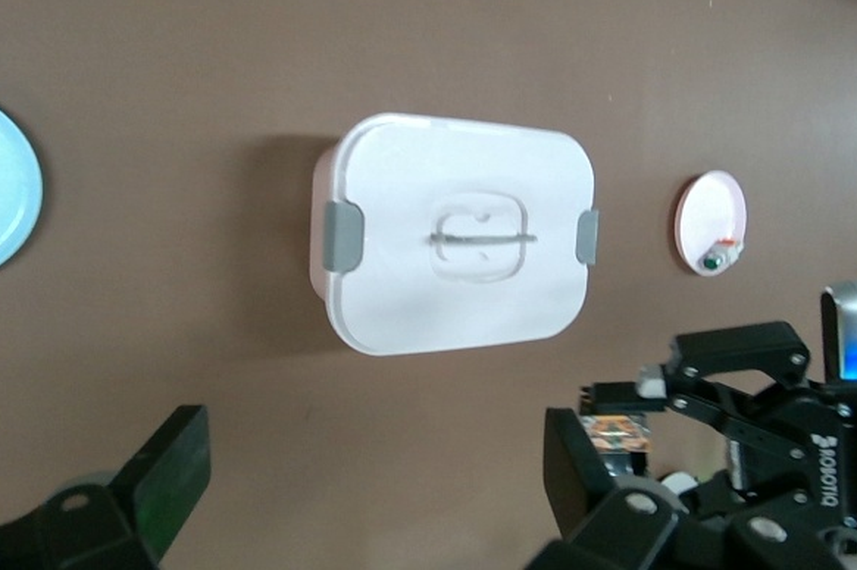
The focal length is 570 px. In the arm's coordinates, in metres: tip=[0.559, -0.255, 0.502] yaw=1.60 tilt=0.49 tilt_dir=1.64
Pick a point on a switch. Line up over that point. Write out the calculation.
Switch: pixel (618, 432)
Going straight down, the gripper lands at: (180, 256)
Error right in the image ~ 0.167 m
Error up in the image ~ -0.061 m
Image right, in the arm's axes = (cos(yaw), sin(yaw)) = (cos(1.60), sin(1.60)) = (-0.029, 1.000)
Image up, in the arm's axes = (-sin(yaw), cos(yaw)) = (-1.000, -0.029)
Move = error right * image right + error up * image up = 0.167 * (-0.029, 1.000) + (-0.061) * (-1.000, -0.029) = (0.056, 0.169) m
New position = tip + move = (0.559, -0.255) + (0.056, 0.169) = (0.615, -0.086) m
Length of the move = sqrt(0.056**2 + 0.169**2) = 0.178 m
Lined up before moving (within 0.02 m)? 0.178 >= 0.02, so no
